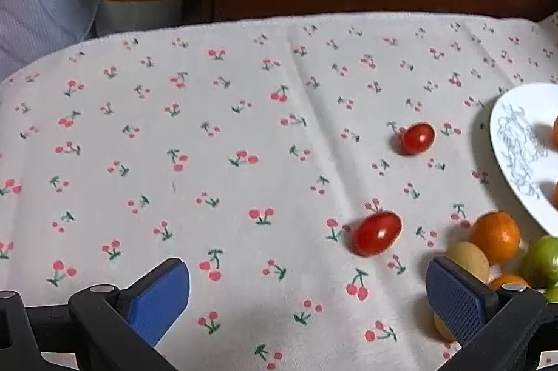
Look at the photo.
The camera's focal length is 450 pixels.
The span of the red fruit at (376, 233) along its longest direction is three centimetres.
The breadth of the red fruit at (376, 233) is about two centimetres.
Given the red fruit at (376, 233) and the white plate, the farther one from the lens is the white plate.
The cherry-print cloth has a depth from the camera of twenty-nine centimetres.
